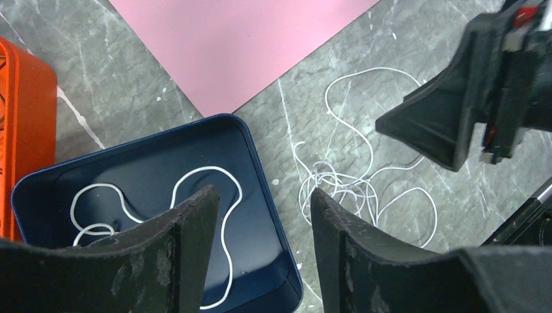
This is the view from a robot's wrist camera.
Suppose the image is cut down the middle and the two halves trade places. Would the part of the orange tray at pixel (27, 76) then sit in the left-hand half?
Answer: No
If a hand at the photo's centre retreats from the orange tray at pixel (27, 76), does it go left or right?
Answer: Right
